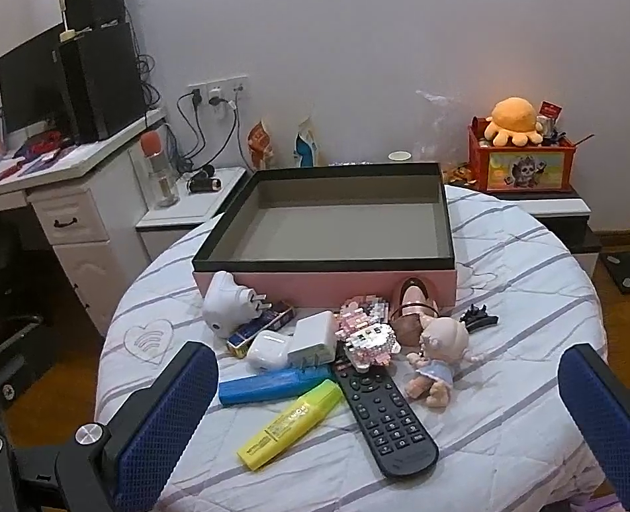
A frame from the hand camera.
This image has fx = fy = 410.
I'd like the distance from the camera to the point at (569, 229). Answer in meters. Just the number.
1.07
Need depth of the point at (170, 146) from the camera. Answer in meters. Just the number.
1.51
Is the point at (272, 65) nearer the camera than the point at (229, 171), or is it the reverse?
point at (272, 65)
What distance separates the point at (137, 418) from the camera in meters? Just the number.
0.08
is the point at (408, 378) further away than 0.5m from cam
True or false?
false
Please report the distance between the lens and the point at (368, 81). Answer in meters. Just the number.
1.28
